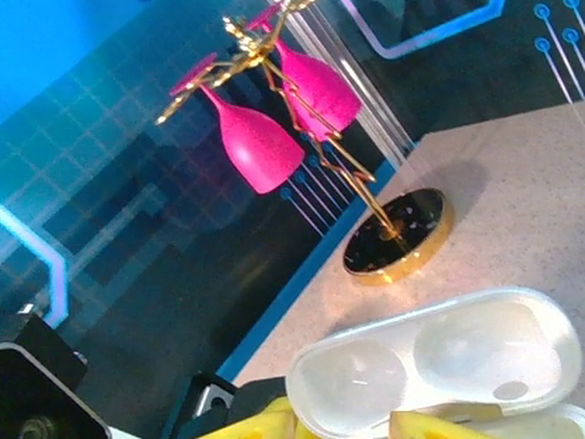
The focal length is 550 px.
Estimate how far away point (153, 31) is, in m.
0.736
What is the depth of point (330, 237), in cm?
86.7
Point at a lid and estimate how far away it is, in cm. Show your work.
Position in the image: (438, 365)
Opposite edges: (287, 393), (578, 337)
Apparent span = √((578 − 287)² + (393 − 337)²) = 296 px
True span ≈ 5.8 cm
Depth = focal length × true span ÷ apparent span = 550 × 5.8 ÷ 296 = 10.8 cm
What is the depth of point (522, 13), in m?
0.648
